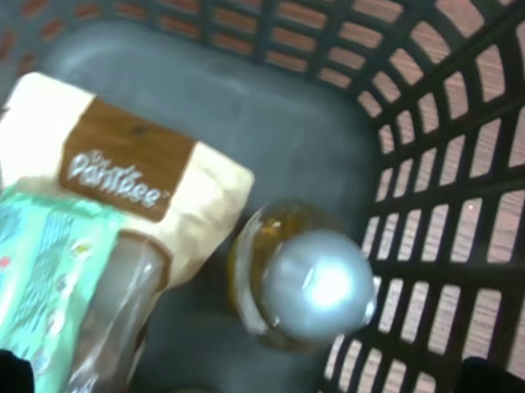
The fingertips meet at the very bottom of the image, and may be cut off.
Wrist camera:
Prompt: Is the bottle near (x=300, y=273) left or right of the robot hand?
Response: right

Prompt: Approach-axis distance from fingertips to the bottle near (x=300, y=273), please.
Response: 3.4cm

